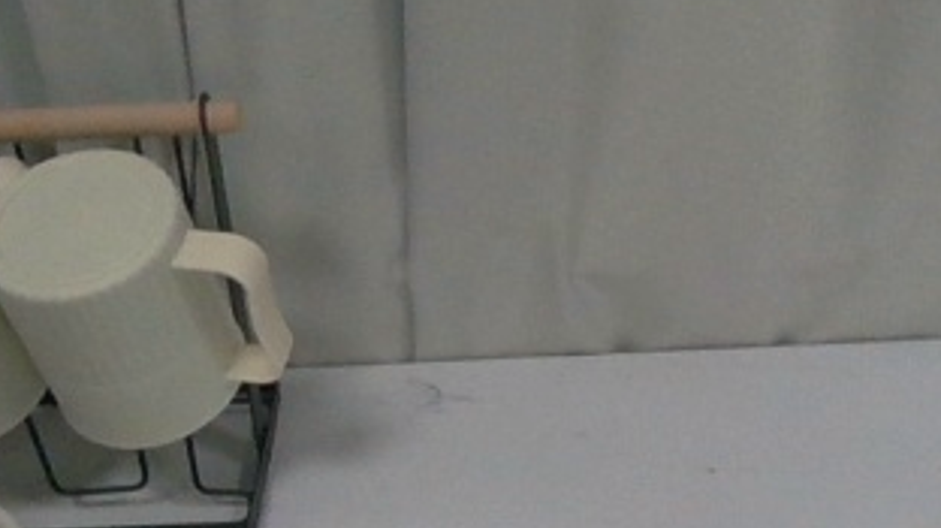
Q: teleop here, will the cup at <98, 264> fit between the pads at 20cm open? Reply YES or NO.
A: YES.
